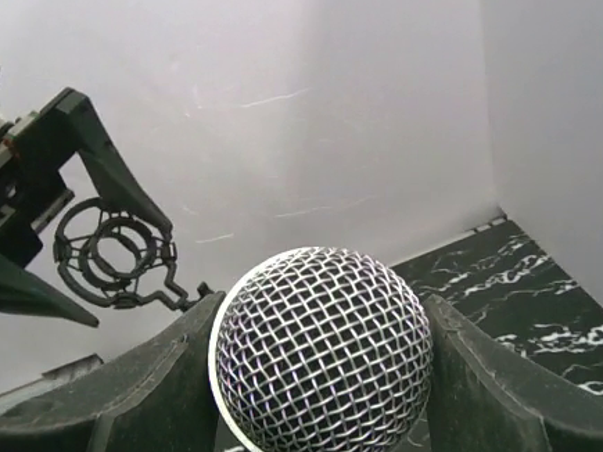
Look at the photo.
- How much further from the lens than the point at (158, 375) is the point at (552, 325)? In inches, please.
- 25.1in
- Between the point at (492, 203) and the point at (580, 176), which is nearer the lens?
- the point at (580, 176)
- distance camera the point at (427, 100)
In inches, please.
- 32.3in
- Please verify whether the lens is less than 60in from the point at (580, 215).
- yes
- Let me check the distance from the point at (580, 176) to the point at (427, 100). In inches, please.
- 9.9in
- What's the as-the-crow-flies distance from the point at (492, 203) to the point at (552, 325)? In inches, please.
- 11.5in
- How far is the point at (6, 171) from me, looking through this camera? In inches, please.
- 14.9in
